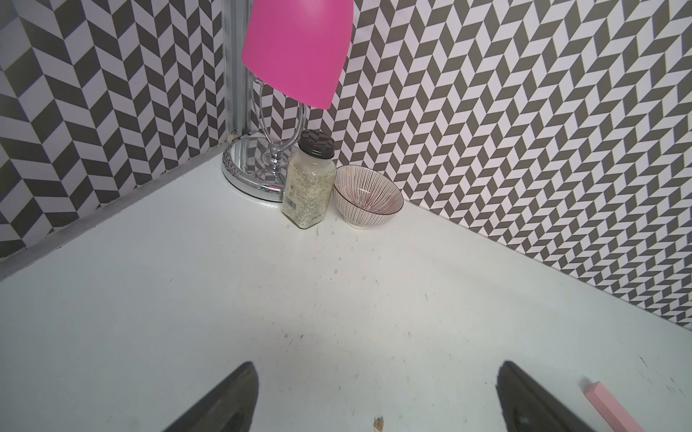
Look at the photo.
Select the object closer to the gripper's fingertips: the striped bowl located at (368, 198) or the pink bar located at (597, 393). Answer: the striped bowl
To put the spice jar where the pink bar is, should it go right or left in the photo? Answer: right
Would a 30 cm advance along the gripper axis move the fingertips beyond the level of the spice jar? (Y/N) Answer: Y
